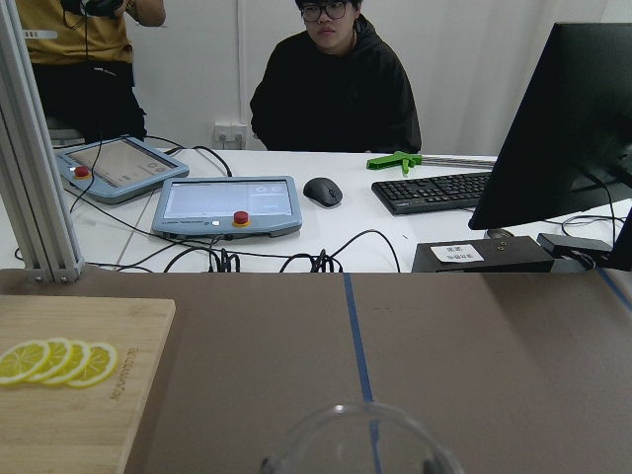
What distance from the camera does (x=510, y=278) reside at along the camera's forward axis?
685 millimetres

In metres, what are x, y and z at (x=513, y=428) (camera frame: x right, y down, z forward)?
(0.204, 0.201, 0.475)

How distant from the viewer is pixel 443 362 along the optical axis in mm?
543

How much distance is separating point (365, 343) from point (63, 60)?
1.371m

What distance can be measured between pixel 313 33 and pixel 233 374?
1.158 m

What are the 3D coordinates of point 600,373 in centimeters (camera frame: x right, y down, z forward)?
(33.8, 16.5, 54.3)

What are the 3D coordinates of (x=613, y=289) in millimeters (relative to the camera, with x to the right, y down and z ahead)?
(440, 81, 676)

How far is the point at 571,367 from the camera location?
1.801 ft

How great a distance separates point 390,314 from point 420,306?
47mm

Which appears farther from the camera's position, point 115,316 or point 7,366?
point 115,316

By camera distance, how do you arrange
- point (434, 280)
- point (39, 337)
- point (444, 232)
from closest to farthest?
point (39, 337), point (434, 280), point (444, 232)

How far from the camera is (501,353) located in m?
0.562

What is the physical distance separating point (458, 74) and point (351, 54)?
1258 millimetres

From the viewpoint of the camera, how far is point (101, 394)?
1.506 ft

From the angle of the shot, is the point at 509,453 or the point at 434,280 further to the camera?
the point at 434,280

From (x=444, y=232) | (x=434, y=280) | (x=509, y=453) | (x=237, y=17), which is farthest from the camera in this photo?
(x=237, y=17)

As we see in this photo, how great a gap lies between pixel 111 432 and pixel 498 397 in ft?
1.319

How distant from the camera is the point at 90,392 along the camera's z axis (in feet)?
1.511

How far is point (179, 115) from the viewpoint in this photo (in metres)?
2.443

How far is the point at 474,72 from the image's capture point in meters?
2.466

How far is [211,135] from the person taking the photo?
8.270 ft

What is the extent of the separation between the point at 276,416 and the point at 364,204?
66.1 centimetres
